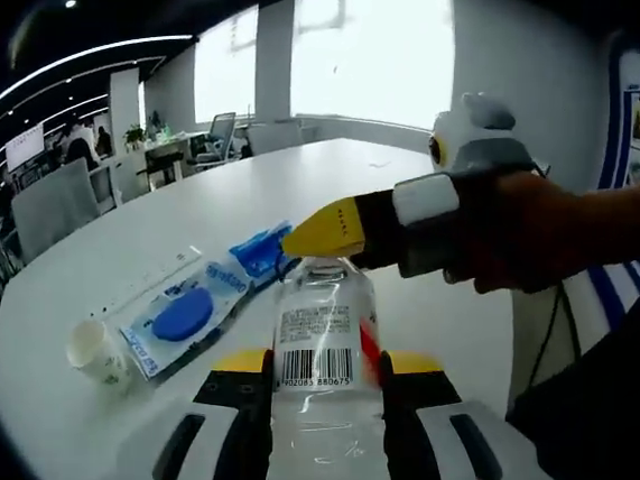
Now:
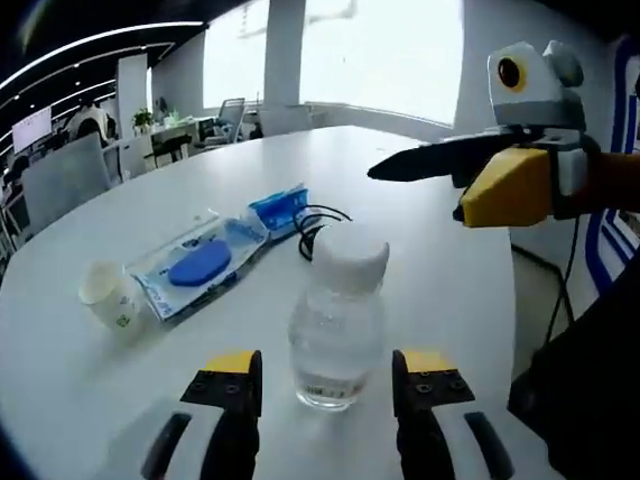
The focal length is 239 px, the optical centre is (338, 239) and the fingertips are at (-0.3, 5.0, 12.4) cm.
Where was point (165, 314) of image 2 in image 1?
[151, 372]
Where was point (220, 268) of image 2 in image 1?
[202, 322]
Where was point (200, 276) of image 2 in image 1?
[183, 330]
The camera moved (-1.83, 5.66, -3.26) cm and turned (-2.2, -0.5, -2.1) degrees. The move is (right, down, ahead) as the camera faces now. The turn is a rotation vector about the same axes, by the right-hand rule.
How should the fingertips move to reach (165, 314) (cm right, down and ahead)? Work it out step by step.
In image 1: (151, 372)
Lens distortion: too large to triangulate
Depth by eye ≈ 24.0 cm
Right of the camera ≈ -22.6 cm
Down from the camera ≈ 9.7 cm
From the fingertips = (right, down, depth) − fingertips = (-22.6, 9.7, 24.0) − (-0.3, 5.0, 12.4) = (-22.3, 4.7, 11.6) cm
Between the fingers? no
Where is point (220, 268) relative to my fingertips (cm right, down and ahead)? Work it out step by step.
In image 1: (202, 322)
Lens distortion: too large to triangulate
Depth by eye ≈ 32.4 cm
Right of the camera ≈ -17.6 cm
Down from the camera ≈ 4.3 cm
From the fingertips = (right, down, depth) − fingertips = (-17.6, 4.3, 32.4) − (-0.3, 5.0, 12.4) = (-17.3, -0.7, 20.0) cm
Between the fingers? no
